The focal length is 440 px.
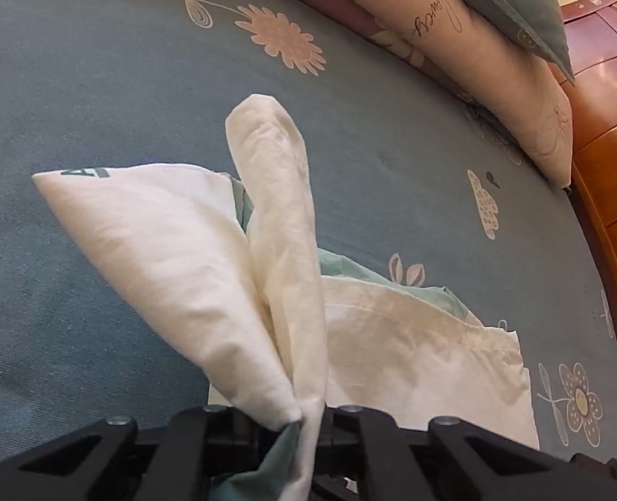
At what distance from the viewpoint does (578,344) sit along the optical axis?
67.3 centimetres

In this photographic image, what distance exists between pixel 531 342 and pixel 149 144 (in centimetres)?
54.6

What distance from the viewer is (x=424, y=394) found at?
0.343 metres

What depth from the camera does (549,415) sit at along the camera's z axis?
517mm

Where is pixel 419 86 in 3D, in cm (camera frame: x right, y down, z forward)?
(21.0, -30.9, 77.5)

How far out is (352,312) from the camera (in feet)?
1.055

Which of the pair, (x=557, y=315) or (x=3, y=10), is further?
(x=557, y=315)

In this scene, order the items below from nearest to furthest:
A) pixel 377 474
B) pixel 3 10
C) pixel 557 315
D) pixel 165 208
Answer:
pixel 377 474
pixel 165 208
pixel 3 10
pixel 557 315

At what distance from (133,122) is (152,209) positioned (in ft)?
0.835

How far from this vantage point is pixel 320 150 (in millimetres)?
483

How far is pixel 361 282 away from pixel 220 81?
0.267 meters

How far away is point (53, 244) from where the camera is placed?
263mm

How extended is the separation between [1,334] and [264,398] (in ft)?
0.660

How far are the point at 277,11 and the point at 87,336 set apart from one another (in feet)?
1.844

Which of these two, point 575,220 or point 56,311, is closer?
point 56,311

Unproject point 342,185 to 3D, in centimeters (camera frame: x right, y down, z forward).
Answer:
(3.7, -7.0, 47.6)

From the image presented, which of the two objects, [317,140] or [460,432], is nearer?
[460,432]

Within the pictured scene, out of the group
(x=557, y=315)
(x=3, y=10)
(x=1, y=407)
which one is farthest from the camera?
(x=557, y=315)

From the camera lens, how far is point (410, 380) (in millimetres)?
341

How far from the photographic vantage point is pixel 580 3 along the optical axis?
48.14 inches

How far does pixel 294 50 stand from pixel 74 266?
0.441m

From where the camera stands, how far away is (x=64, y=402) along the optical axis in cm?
22.1

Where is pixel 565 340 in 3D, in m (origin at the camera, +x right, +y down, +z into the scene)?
(0.436, 0.143, 0.645)
